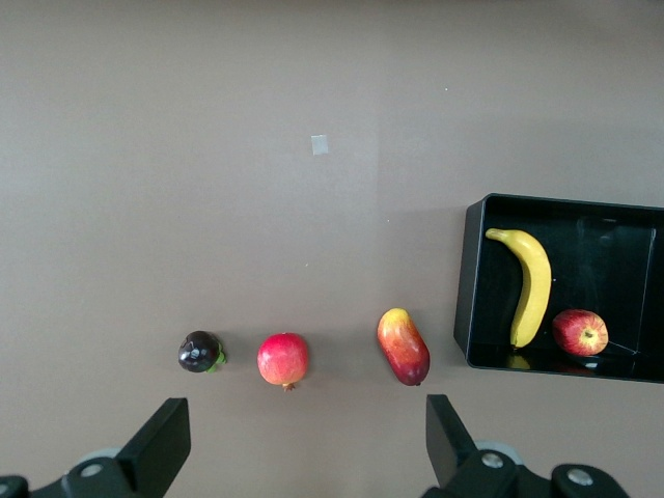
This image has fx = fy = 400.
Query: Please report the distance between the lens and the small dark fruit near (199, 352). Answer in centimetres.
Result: Maybe 59.2 cm.
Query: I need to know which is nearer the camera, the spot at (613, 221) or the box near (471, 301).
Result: Pretty sure it's the box near (471, 301).
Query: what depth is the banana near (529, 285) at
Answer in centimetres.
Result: 61.0 cm.
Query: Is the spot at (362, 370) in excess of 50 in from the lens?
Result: No.
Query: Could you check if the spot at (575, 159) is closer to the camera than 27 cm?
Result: No.
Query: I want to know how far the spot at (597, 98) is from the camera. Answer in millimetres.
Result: Somewhere near 621 mm.
